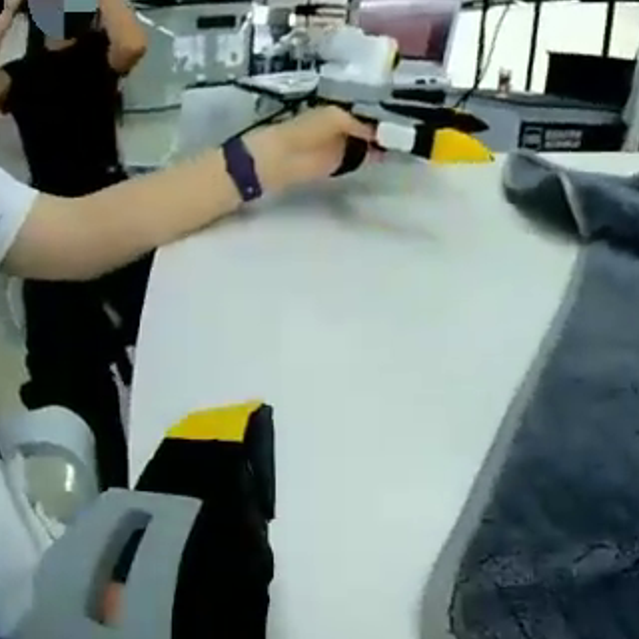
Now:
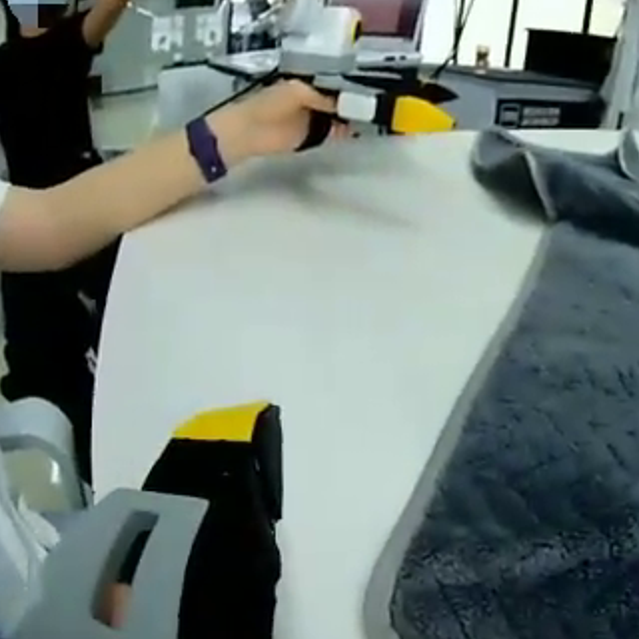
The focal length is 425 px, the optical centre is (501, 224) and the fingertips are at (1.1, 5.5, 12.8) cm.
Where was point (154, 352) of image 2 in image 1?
[191, 364]
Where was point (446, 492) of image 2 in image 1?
[501, 497]
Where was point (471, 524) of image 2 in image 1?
[526, 527]
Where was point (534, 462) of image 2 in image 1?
[585, 467]
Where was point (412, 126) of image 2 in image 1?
[450, 156]
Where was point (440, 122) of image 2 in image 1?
[477, 152]
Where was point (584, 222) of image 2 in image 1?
[619, 242]
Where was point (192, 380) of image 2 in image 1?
[225, 389]
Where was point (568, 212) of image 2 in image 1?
[603, 232]
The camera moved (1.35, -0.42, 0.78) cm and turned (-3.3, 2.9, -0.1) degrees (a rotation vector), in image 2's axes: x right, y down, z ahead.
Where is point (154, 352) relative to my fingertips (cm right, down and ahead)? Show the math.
Match in image 1: (191, 364)
Lens distortion: too large to triangulate
Estimated depth: about 16.2 cm
Right of the camera: about -18.5 cm
Down from the camera: about 6.8 cm
Offset = (right, down, depth) - fingertips = (-18.5, 6.8, 16.2) - (1.1, 5.5, 12.8) = (-19.6, 1.3, 3.4) cm
Would the fingertips close on that exact spot? no
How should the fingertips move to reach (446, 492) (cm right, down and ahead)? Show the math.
Match in image 1: (501, 497)
Lens distortion: too large to triangulate
Estimated depth: about 13.6 cm
Right of the camera: about -2.1 cm
Down from the camera: about 10.1 cm
Offset = (right, down, depth) - fingertips = (-2.1, 10.1, 13.6) - (1.1, 5.5, 12.8) = (-3.2, 4.6, 0.8) cm
Would the fingertips close on that exact spot? no
